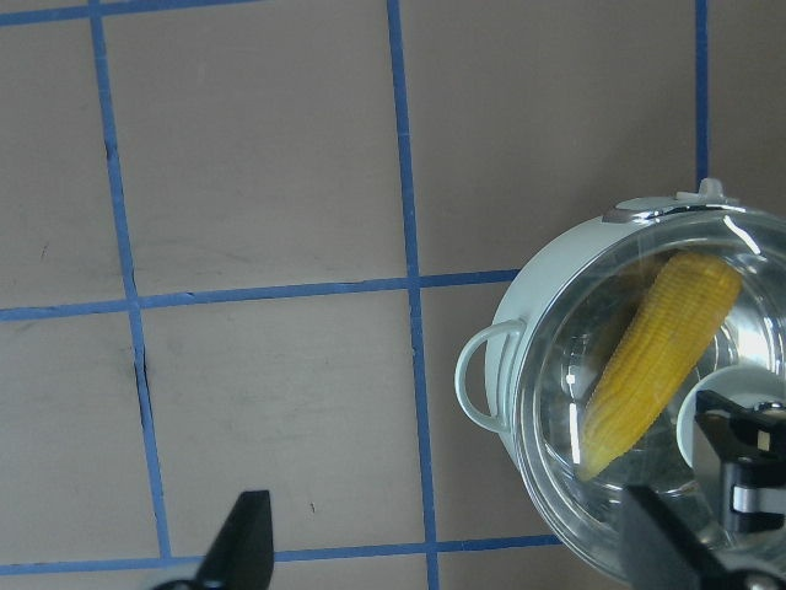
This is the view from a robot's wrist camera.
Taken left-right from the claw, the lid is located 13 cm to the right.
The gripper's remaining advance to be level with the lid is 27 cm.
